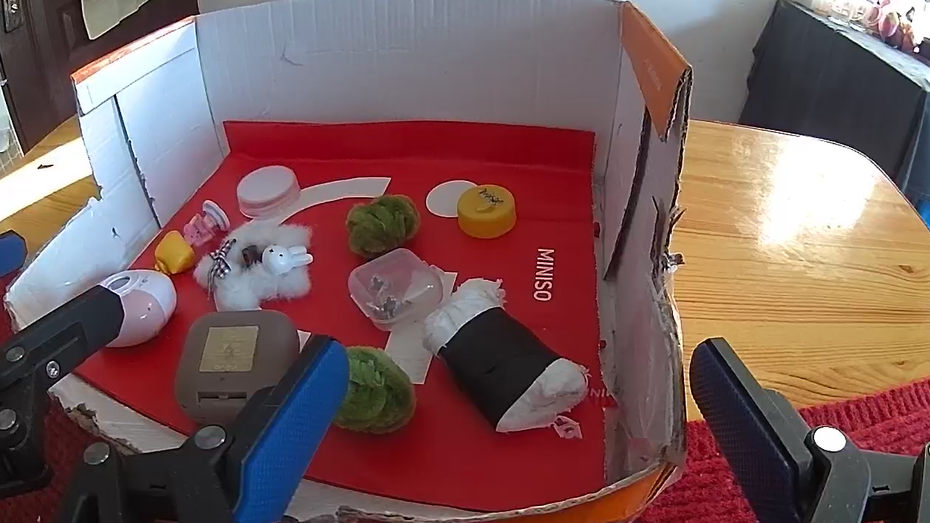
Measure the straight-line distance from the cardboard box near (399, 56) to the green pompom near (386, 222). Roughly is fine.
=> Looks like 10 cm.
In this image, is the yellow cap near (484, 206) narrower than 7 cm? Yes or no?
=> Yes
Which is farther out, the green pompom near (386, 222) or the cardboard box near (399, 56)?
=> The cardboard box is the more distant one.
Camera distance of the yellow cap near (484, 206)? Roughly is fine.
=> 23 cm or so.
